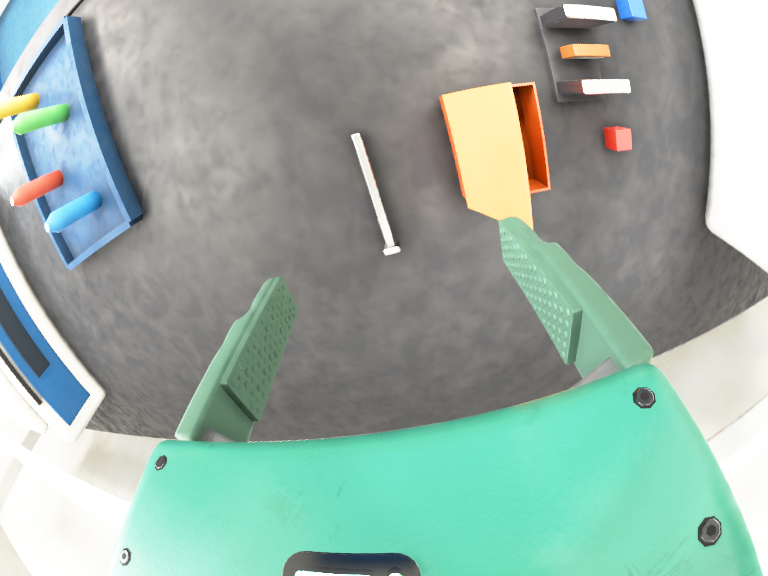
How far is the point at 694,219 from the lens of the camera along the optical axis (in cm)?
37.4

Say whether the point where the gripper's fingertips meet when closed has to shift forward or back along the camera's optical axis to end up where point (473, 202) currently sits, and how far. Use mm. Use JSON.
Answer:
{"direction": "forward", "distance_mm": 185}

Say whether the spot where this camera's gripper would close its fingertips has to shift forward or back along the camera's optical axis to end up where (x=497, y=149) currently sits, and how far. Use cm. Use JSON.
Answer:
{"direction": "forward", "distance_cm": 10.1}

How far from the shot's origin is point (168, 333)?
0.531 meters

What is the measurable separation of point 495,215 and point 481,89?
127 millimetres

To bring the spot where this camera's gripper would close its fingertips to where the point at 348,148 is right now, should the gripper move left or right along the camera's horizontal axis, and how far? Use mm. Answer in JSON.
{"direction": "left", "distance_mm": 47}

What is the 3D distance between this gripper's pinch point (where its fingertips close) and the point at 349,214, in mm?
278

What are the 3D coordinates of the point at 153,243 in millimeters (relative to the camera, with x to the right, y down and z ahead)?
(-386, -75, 425)

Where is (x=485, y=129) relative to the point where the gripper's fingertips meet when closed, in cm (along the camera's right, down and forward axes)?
(8.8, -13.3, 10.2)

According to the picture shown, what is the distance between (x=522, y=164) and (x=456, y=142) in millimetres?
102

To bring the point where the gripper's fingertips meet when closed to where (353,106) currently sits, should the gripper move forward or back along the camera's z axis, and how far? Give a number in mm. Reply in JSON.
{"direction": "forward", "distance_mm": 185}

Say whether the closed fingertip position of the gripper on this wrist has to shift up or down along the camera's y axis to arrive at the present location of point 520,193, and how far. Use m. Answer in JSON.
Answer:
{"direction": "up", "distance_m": 0.072}

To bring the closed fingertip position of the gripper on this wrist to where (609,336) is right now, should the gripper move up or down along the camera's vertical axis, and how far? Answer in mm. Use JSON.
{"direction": "down", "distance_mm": 21}

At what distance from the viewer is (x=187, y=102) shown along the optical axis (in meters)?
0.313

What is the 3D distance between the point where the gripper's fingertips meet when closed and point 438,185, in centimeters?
27.4

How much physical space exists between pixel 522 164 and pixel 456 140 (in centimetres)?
10.1

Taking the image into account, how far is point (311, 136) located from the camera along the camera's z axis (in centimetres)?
35.0

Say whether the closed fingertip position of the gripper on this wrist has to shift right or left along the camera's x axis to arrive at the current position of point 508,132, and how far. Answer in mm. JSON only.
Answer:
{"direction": "right", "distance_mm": 98}

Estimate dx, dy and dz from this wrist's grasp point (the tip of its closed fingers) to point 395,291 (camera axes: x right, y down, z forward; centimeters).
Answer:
(1.4, 1.5, 32.2)

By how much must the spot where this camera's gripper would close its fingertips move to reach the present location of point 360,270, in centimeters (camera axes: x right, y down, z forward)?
(-3.7, -1.6, 30.4)
